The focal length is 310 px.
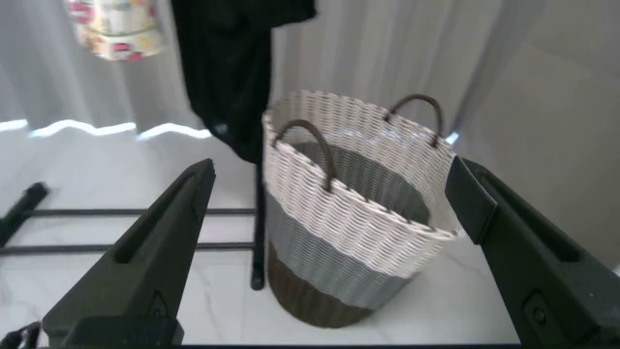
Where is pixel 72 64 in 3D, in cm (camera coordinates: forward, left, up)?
(120.8, 91.0, 42.6)

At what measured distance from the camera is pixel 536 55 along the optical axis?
1.173 m

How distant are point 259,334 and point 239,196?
499 millimetres

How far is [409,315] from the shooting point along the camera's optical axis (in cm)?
83.5

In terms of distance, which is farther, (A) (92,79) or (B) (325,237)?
(A) (92,79)

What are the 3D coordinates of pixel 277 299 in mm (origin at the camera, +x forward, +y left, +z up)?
(818, 78, -323)

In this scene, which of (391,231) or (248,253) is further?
(248,253)

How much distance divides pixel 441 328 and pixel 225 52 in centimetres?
83.0

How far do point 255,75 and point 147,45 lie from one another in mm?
187

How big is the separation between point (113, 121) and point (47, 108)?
0.817 ft

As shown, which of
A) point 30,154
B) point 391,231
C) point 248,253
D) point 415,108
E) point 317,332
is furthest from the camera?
point 415,108

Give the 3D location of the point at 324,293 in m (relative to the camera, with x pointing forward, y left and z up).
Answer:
(0.678, -0.035, -0.255)

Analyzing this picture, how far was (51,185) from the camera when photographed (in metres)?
1.065

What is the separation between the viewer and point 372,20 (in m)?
1.253

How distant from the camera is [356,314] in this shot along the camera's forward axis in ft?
2.275

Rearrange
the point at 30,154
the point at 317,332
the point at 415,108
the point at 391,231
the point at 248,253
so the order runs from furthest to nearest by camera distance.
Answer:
the point at 415,108 → the point at 30,154 → the point at 248,253 → the point at 317,332 → the point at 391,231

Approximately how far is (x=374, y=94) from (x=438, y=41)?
340 millimetres

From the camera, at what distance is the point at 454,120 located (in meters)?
1.599

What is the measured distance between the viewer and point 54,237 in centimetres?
90.2

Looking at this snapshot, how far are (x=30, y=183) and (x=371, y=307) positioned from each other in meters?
1.170

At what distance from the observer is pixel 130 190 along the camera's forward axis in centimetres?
108.6

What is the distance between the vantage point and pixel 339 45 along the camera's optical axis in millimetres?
1301
